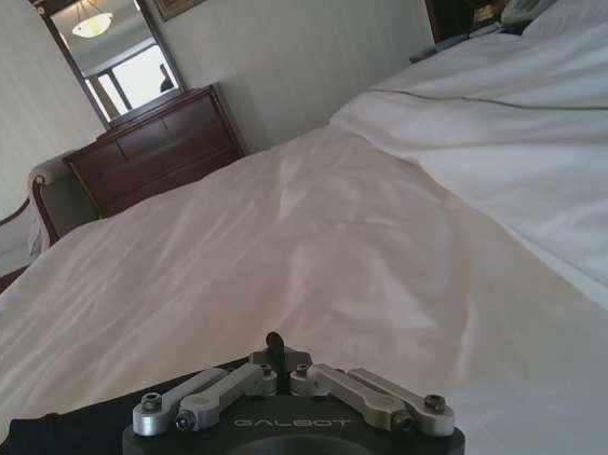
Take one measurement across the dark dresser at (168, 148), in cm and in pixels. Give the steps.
True size: about 107.2 cm
Edge pixels: (86, 189), (227, 119)
Size in pixels = sqrt((227 - 86)^2 + (189 - 119)^2) = 157 px
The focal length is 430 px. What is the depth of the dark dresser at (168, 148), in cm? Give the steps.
Distance from the camera = focal length * true size / size in pixels = 430 * 107.2 / 157 = 293.6 cm
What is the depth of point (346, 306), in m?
0.466
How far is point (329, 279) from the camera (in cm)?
52.4
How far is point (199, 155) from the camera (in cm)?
277.3
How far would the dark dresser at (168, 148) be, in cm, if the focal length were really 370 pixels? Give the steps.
Distance from the camera = focal length * true size / size in pixels = 370 * 107.2 / 157 = 252.6 cm
